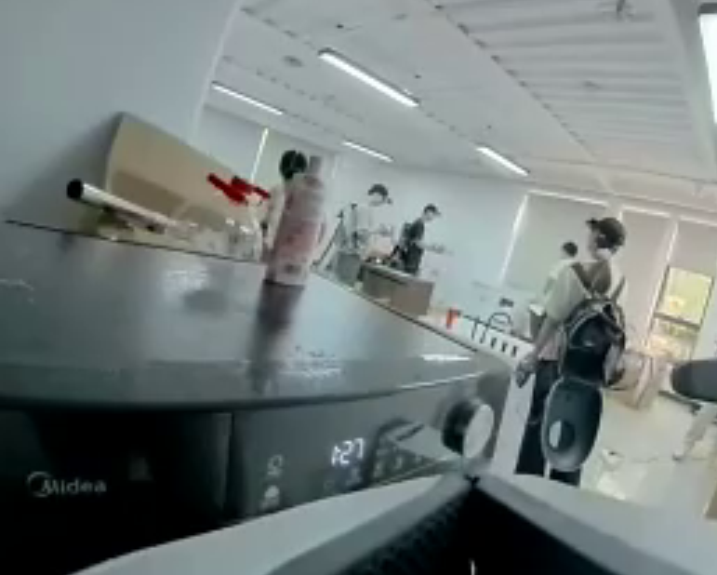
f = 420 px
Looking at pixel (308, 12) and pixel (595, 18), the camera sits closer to pixel (595, 18).
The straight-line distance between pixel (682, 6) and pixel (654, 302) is 338 centimeters.
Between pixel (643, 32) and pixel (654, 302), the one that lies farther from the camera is pixel (654, 302).
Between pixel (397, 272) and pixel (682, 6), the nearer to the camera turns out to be pixel (682, 6).
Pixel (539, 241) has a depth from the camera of 457 centimeters.
